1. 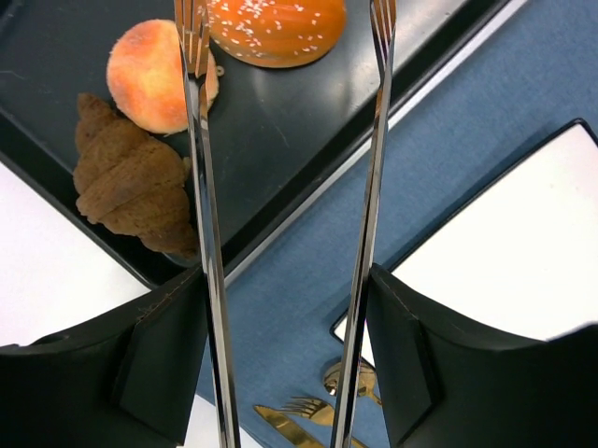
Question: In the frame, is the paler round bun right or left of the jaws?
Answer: left

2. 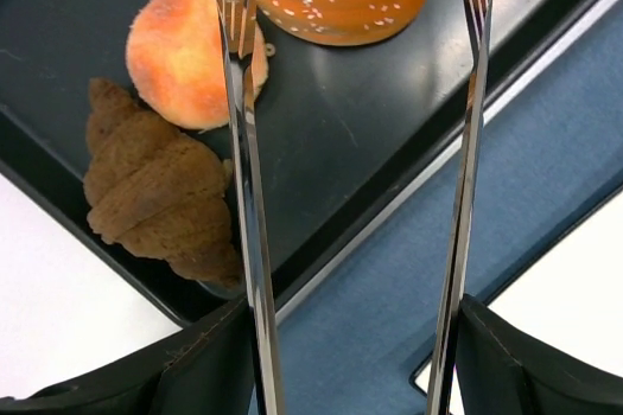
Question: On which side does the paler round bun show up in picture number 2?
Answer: left

